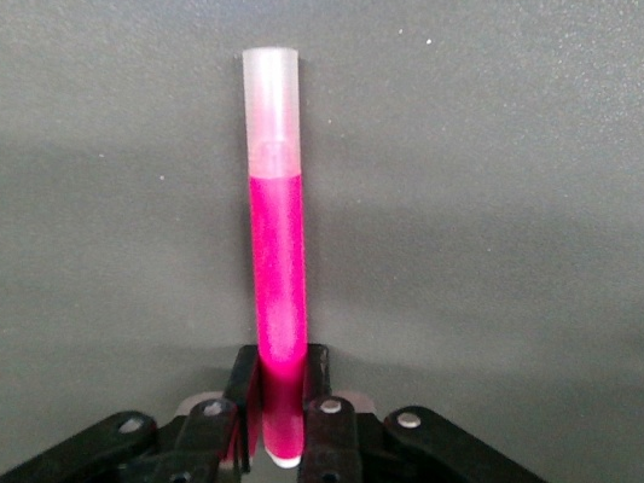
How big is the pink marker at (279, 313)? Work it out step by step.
Actual size ~ 12.6 cm
Edges: (269, 48), (286, 466)
Size in pixels = sqrt((286 - 269)**2 + (466 - 48)**2) = 418 px
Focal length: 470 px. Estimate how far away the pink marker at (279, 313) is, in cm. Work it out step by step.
Depth = focal length * actual size / size in pixels = 470 * 12.6 / 418 = 14.2 cm
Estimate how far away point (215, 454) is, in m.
0.096
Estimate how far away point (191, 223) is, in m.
0.151
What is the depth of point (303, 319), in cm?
14.1
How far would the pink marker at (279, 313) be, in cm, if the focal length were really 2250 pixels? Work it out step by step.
Depth = focal length * actual size / size in pixels = 2250 * 12.6 / 418 = 67.8 cm
